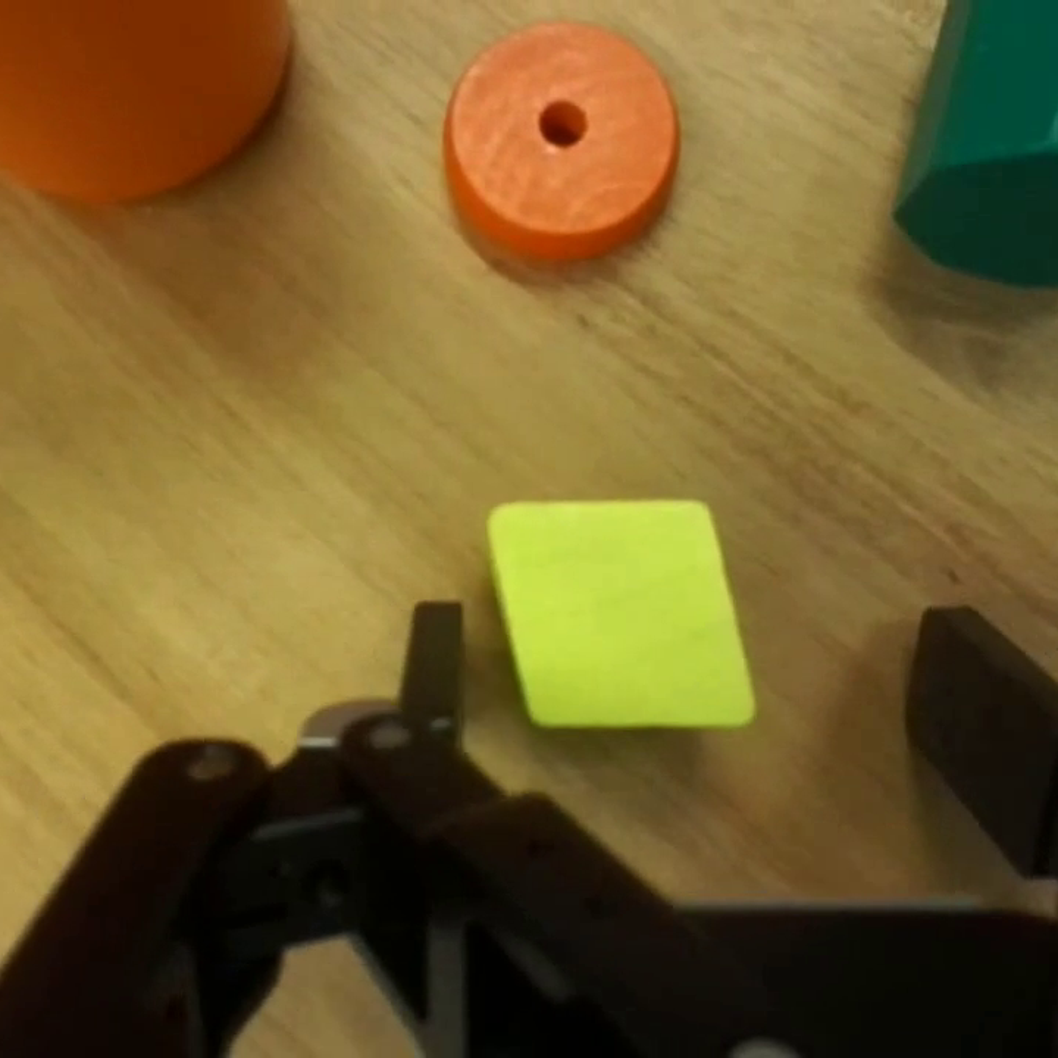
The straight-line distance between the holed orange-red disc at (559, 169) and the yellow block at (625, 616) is 7.5 centimeters.
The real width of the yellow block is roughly 2.9 centimeters.
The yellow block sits 13.3 centimeters from the camera.
